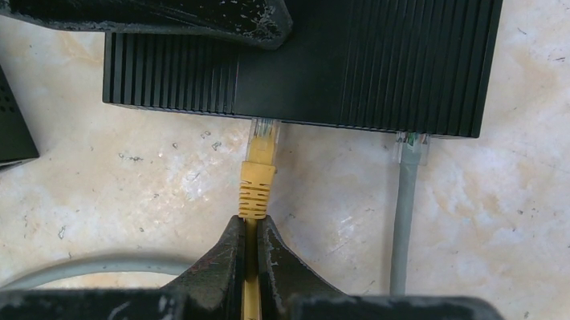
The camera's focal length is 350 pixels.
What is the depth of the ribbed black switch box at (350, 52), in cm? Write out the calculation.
Physical size ≈ 13.6 cm
Edges: (106, 41), (490, 59)
Size in the image = √((490 - 106)² + (59 - 41)²) = 384 px
Distance from the camera = focal length × physical size / size in the image = 350 × 13.6 / 384 = 12.4 cm
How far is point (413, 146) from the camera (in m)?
0.147
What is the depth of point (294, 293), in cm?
7.3
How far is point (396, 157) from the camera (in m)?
0.152
